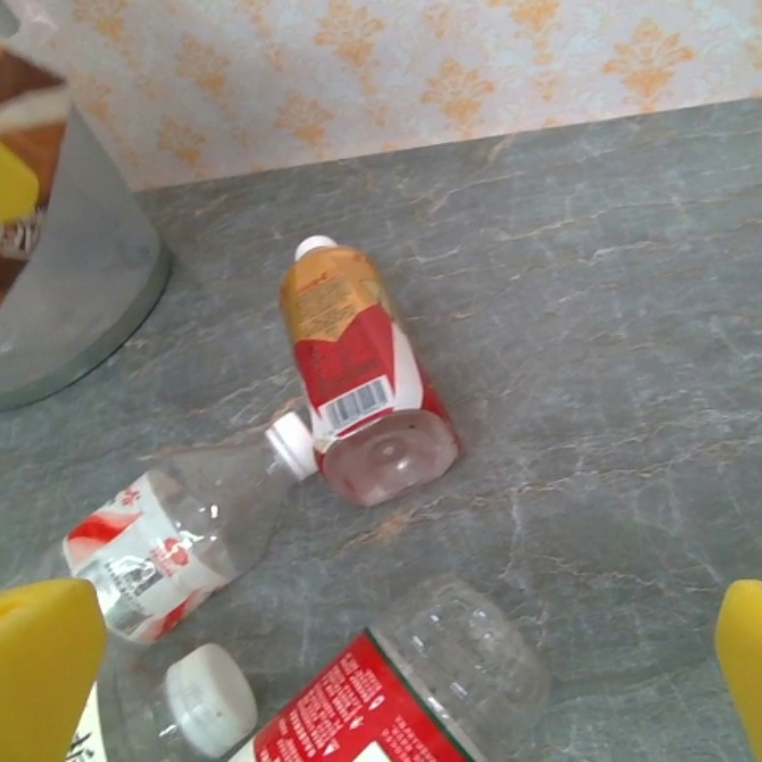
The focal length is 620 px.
[request] Which direction, left or right, aligns the end effector with the red label at pixel (357, 713)?
A: left
B: right
[reply] A
[request] How far should the hand move laterally to line up with the red-labelled bottle at pixel (386, 440), in centimetres?
[reply] left: 1.0 centimetres
[request] Teleop check — nudging the hand 40 centimetres forward, would it still be short of the red-labelled bottle at pixel (386, 440)?
A: No
B: Yes
[reply] A
[request] What's the along-axis gap between the gripper tips and the red label at pixel (357, 713)?
A: 0.7 centimetres
B: 3.0 centimetres
C: 6.3 centimetres
D: 1.4 centimetres
[reply] C
